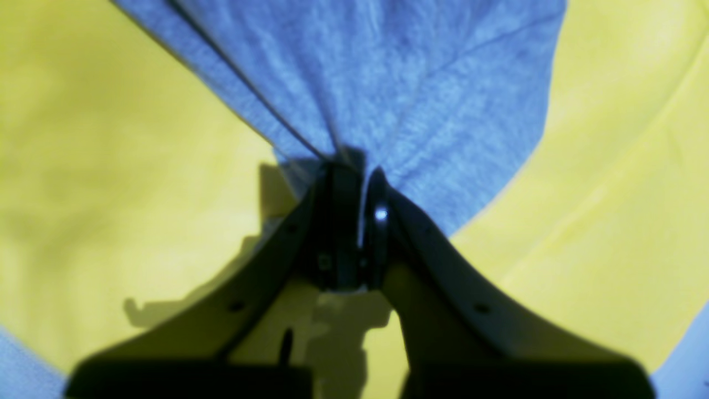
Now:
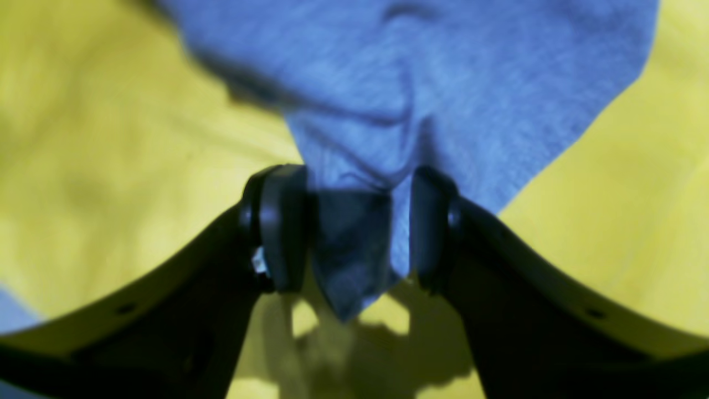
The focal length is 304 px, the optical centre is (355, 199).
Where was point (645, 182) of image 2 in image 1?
[476, 260]
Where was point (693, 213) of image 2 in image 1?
[512, 281]
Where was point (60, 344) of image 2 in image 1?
on the gripper
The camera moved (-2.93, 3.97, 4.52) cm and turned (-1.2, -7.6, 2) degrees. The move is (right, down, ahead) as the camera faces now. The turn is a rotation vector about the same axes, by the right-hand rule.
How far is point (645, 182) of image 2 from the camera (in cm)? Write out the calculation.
Same point in image 1: (476, 260)
Lens distortion: small
Without the rotation = (476, 260) rotated by (1.2, 7.6, -2) degrees = (527, 252)
Parallax in x = 527 − 645 = -118 px
Pixels from centre = 527 − 355 = 172 px
Depth = (focal length × move right − pixels from centre × move ahead) ÷ parallax = (304 × (-2.93) − 172 × 4.52) ÷ (-118) = (-890.72 − 777.44) ÷ (-118) = -1668.16 ÷ (-118) = 14.1 cm
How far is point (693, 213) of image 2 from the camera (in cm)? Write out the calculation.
Same point in image 1: (512, 281)
Lens distortion: too large to triangulate
Estimated depth ≈ 14.2 cm
